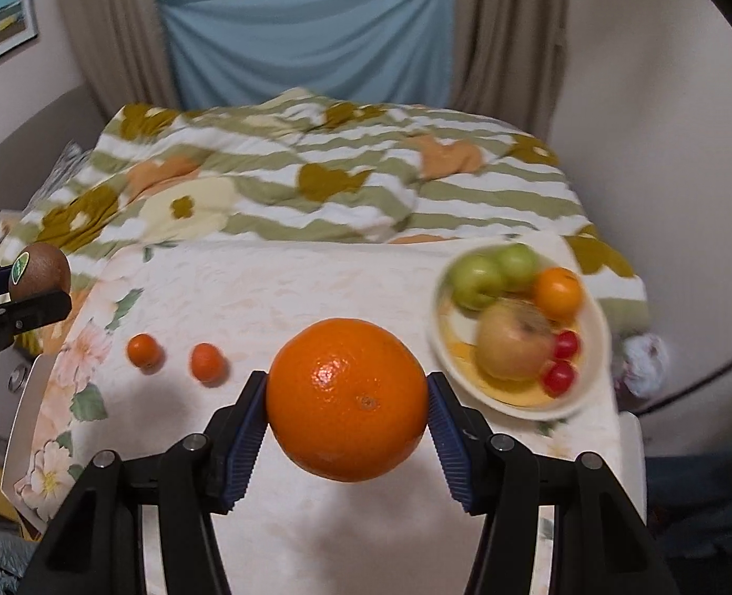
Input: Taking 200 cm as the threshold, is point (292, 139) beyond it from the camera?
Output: no
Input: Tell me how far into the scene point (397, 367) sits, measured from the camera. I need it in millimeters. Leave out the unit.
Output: 99
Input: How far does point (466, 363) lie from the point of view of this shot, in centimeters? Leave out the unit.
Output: 28.1
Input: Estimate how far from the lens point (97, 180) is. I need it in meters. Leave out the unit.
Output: 0.751
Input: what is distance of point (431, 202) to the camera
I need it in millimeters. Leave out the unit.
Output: 742
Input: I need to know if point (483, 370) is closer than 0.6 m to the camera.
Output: yes
